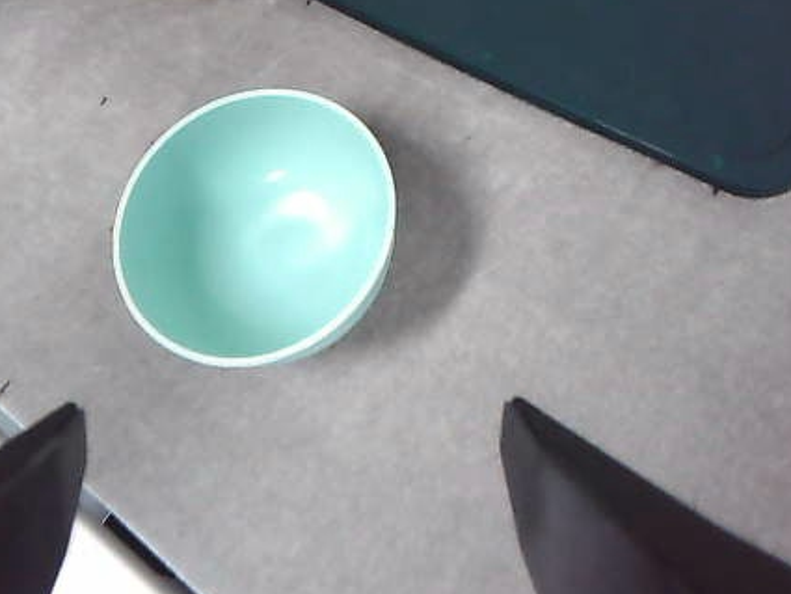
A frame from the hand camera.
the bowl near (257, 226) left-right relation to gripper:
left
end effector to the bowl near (257, 226) axial (m):
0.258
